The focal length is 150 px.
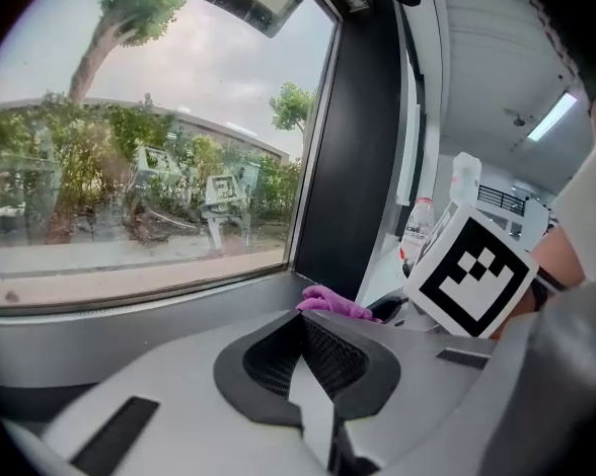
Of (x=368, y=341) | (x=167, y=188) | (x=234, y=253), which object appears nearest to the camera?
(x=368, y=341)

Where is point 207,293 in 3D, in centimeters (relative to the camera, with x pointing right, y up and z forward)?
(-10.1, -6.2, 15.2)

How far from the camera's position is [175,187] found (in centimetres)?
12.4

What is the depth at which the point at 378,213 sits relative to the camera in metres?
0.161

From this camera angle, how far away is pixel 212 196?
155 mm

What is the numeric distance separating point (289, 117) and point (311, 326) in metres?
0.255

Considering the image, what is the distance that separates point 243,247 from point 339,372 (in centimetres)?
17.7

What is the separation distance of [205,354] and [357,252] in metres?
0.189

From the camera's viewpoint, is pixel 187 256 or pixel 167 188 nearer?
pixel 167 188

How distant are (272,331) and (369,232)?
0.146 meters

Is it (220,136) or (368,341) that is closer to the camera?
(368,341)

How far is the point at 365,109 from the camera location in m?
0.156

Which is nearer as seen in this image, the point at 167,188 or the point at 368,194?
the point at 167,188

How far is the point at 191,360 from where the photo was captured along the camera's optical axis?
9.3cm

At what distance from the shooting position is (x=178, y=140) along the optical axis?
4.39 inches

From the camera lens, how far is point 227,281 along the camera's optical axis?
18.0 cm

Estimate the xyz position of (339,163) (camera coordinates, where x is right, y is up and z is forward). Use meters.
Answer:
(0.054, 0.099, 0.187)

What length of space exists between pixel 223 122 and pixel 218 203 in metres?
0.093

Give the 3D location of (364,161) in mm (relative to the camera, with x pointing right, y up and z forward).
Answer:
(81, 93, 165)

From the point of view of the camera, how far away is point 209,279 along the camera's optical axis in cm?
16.8

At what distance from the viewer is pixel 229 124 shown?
141 millimetres

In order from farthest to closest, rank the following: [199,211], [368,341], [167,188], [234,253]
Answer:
[234,253] > [199,211] > [167,188] > [368,341]

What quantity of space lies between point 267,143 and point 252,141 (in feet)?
0.070
